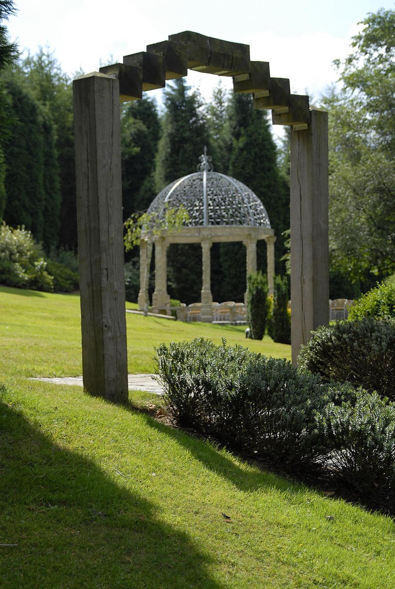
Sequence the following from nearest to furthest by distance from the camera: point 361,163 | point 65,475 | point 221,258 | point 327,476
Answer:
point 65,475 < point 327,476 < point 361,163 < point 221,258

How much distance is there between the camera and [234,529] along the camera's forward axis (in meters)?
3.04

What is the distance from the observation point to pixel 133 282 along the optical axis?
87.7 feet

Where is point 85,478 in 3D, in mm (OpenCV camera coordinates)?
(-602, 995, 3197)

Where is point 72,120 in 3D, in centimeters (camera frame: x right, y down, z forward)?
(-668, -929, 3156)

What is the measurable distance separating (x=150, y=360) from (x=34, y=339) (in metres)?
1.78

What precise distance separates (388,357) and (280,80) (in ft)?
9.47

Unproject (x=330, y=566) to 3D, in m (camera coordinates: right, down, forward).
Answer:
(0.64, 1.31, 2.84)

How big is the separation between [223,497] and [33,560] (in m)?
1.21

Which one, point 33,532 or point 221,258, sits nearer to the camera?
point 33,532

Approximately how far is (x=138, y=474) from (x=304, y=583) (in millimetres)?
1142

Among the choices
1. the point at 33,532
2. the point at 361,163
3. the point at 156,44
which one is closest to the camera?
the point at 33,532

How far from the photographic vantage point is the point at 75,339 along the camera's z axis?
31.2ft

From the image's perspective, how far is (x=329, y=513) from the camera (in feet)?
11.1

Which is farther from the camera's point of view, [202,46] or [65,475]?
[202,46]

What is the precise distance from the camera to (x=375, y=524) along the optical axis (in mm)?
3359

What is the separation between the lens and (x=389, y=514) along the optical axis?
11.8ft

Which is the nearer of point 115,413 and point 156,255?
point 115,413

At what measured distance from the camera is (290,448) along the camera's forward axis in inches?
156

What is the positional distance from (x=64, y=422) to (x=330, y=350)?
8.70ft

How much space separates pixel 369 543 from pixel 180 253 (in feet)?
81.8

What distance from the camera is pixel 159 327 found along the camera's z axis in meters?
14.4

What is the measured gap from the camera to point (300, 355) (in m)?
5.80
